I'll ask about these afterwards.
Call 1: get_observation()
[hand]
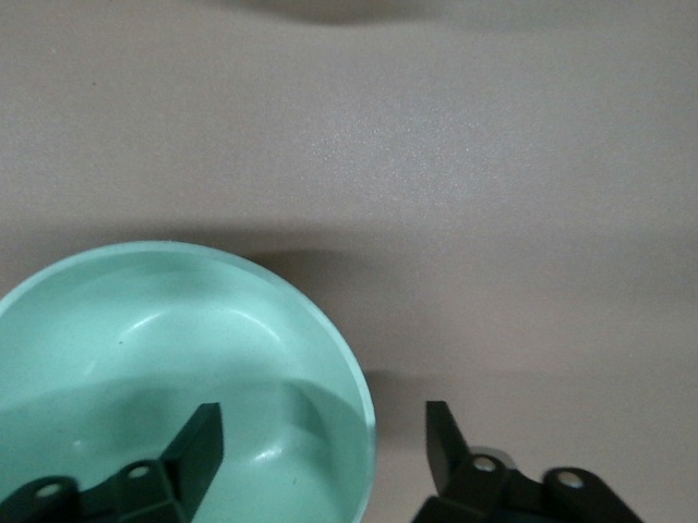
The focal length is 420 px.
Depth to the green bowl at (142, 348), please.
17.1 centimeters.
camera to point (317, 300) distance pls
17.4 centimeters.
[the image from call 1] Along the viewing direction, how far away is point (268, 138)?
16.2 centimeters.
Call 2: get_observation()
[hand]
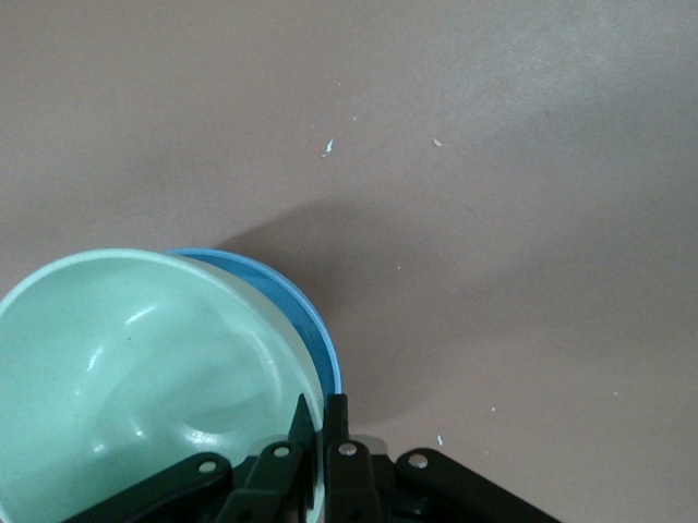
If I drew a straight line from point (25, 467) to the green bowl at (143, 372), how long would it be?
5.1 centimeters.
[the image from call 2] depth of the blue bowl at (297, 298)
20.9 centimeters.
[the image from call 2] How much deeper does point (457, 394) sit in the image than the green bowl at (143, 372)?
5.0 centimeters.
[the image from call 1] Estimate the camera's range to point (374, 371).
17.8 centimeters.
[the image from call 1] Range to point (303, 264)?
17.1 centimeters.
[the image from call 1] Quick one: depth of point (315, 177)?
16.5 centimeters.
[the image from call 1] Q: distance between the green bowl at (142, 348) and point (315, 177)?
9.9 centimeters.
